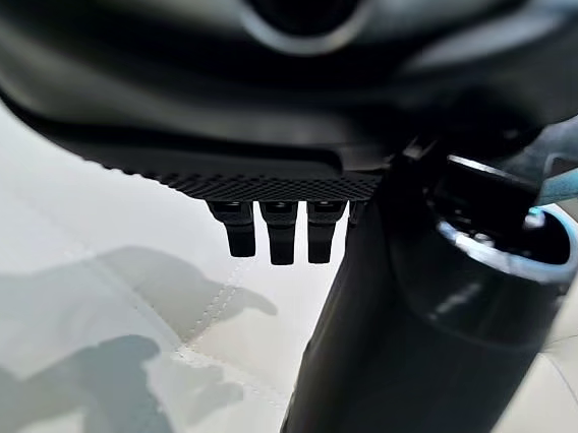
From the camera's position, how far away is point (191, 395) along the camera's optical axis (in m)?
0.188

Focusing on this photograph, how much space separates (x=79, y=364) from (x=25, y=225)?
8.2 centimetres

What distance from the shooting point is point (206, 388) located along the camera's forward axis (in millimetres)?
195

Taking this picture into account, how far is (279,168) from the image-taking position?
0.223ft

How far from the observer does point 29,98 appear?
57 millimetres

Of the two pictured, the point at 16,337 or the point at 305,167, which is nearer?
the point at 305,167

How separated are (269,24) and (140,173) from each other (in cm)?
4.6

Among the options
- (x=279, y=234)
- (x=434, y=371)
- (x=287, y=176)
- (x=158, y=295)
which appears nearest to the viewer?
(x=434, y=371)

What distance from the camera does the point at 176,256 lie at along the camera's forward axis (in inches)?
8.90

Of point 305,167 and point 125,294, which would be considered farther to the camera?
point 125,294

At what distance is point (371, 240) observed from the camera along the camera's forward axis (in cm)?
5.6

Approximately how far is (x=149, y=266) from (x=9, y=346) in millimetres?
78

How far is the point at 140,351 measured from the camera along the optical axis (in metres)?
0.182

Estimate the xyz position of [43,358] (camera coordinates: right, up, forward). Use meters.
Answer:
(-0.120, -0.070, 0.154)

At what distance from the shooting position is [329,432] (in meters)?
0.061

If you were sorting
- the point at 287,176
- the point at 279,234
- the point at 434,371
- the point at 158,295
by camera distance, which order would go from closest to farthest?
1. the point at 434,371
2. the point at 287,176
3. the point at 279,234
4. the point at 158,295

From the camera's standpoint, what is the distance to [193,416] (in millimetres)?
183

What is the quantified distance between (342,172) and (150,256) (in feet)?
0.601

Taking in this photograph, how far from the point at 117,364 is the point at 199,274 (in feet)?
0.248

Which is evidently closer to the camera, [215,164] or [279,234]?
[215,164]

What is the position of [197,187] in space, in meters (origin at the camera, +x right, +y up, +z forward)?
(-0.024, 0.008, 0.084)

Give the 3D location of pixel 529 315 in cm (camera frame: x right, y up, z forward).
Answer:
(3.7, -1.5, 4.5)

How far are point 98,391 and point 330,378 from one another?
0.520ft
